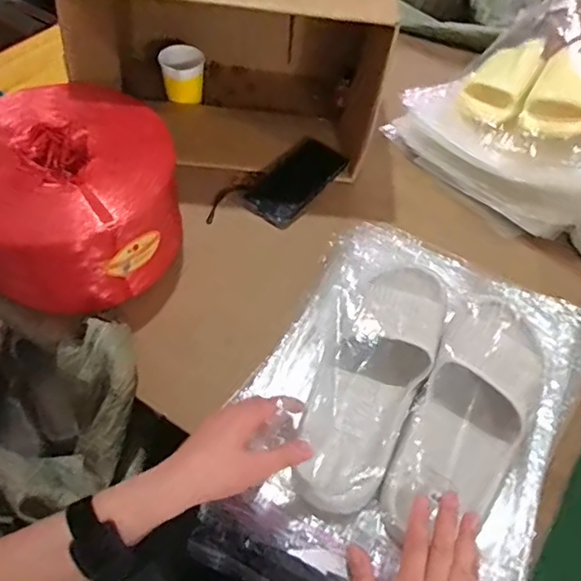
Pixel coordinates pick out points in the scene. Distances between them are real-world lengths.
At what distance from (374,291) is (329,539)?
0.253 metres

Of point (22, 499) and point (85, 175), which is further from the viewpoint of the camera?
point (85, 175)

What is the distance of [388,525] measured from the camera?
0.509 meters

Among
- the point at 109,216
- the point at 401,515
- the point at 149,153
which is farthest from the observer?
the point at 149,153

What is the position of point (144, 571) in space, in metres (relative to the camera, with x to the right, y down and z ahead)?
(-0.142, 0.272, 0.534)

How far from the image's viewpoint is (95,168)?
2.067 feet

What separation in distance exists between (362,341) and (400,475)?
132 millimetres

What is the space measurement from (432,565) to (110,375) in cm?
35.4

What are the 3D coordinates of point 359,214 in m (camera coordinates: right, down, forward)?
(0.099, -0.110, 0.794)

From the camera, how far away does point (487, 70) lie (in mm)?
904

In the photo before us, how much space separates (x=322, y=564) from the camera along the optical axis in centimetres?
49.9

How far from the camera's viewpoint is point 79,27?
27.85 inches

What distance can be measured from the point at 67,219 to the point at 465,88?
67.5 centimetres

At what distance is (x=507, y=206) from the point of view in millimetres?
804

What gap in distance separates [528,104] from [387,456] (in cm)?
60.7

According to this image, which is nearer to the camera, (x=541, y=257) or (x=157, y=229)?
(x=157, y=229)

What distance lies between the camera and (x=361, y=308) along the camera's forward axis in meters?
0.578

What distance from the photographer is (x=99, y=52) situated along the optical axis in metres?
0.779

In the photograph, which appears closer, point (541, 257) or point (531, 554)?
point (531, 554)

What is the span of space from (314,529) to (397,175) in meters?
0.537

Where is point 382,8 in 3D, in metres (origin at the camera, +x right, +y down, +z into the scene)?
(0.112, -0.344, 0.673)

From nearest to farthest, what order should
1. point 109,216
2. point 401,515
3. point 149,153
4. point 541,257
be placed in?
point 401,515 → point 109,216 → point 149,153 → point 541,257

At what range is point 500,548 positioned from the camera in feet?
1.669
